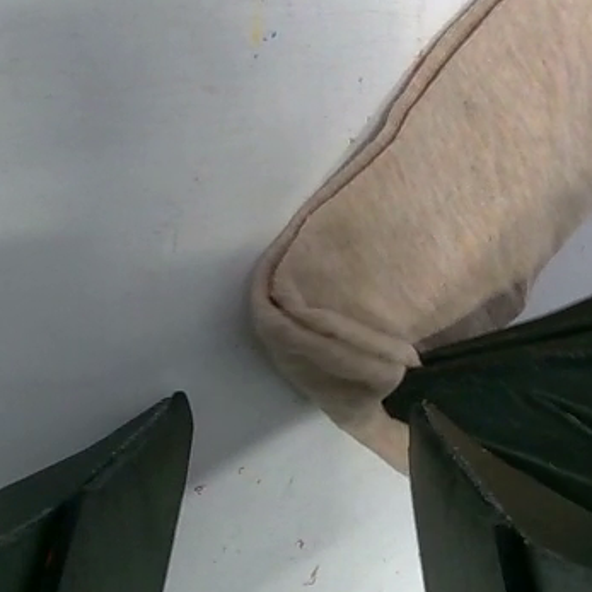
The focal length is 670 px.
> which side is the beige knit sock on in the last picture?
right
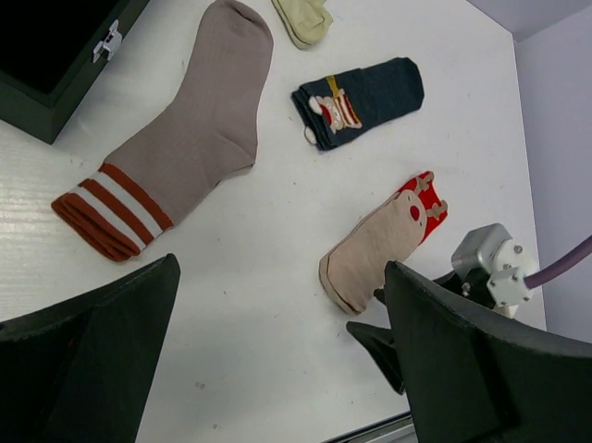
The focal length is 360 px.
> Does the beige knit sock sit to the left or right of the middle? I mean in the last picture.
left
